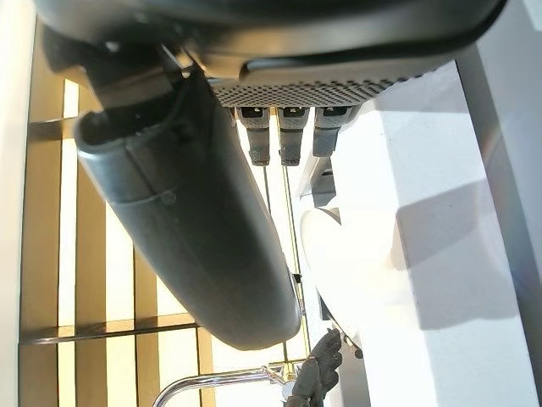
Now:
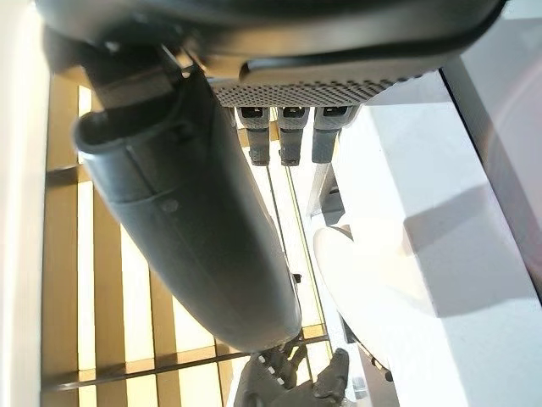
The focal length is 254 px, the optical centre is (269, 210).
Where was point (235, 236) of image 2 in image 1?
on the gripper
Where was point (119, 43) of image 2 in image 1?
on the gripper
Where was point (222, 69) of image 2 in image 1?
on the gripper
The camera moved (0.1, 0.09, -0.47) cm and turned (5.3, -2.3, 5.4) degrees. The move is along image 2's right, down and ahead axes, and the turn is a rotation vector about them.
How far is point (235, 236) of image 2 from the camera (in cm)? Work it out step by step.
Match in image 1: it moves with the camera, so can't triangulate
Estimated depth ≈ 6.3 cm
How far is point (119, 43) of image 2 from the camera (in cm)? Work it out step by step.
Match in image 1: it moves with the camera, so can't triangulate
Estimated depth ≈ 4.6 cm
